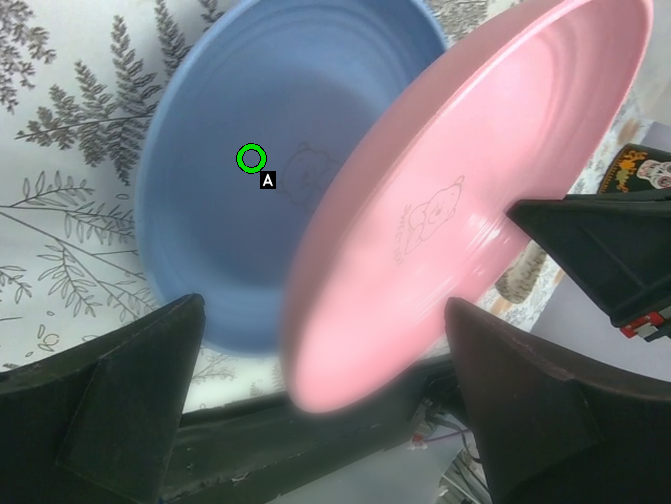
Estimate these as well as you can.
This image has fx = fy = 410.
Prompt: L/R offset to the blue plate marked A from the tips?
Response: Best guess: 36mm to the left.

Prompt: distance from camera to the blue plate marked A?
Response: Maybe 203mm.

